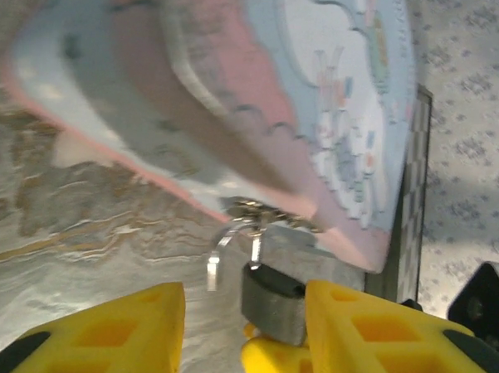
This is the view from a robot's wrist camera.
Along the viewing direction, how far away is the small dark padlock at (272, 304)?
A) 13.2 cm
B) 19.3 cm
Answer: A) 13.2 cm
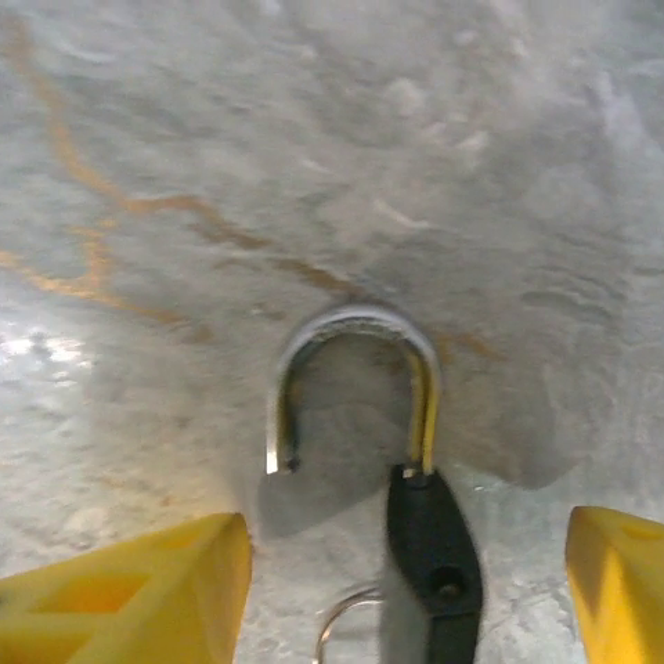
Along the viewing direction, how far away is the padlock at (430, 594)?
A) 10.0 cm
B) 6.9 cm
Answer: B) 6.9 cm
